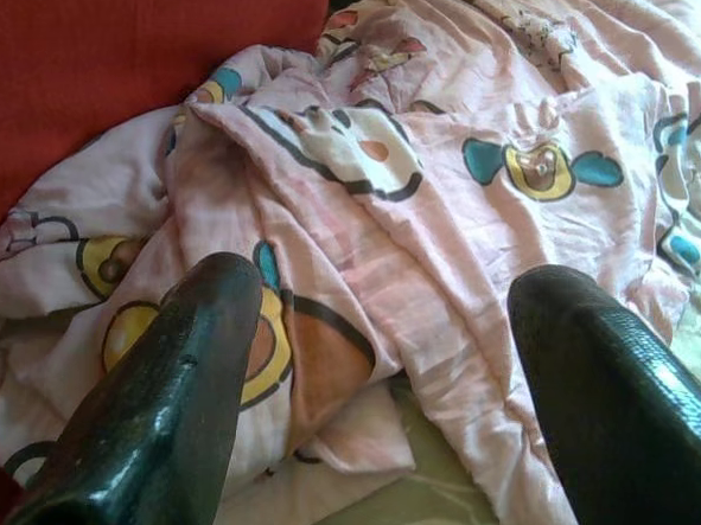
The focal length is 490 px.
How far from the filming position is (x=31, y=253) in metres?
0.317

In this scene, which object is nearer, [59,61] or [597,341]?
[597,341]

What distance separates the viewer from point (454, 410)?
32.2 centimetres

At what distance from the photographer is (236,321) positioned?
8.6 cm

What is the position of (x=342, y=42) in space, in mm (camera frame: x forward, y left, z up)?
(751, 15, 350)

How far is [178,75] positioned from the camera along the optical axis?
17.04 inches

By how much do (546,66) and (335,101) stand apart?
28.7 cm

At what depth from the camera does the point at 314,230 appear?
1.052ft

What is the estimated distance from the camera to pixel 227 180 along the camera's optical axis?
33.0 centimetres

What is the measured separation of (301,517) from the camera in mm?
327

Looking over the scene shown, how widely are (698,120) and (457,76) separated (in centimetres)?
26.1

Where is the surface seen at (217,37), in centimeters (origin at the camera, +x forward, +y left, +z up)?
(44.3, 12.5, 21.1)

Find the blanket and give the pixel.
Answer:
(445,200)

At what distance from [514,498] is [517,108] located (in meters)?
0.385

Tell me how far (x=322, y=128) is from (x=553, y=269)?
0.972 feet

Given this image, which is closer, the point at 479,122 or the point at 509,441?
the point at 509,441

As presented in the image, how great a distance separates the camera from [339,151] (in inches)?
13.89

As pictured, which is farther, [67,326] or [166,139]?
[166,139]
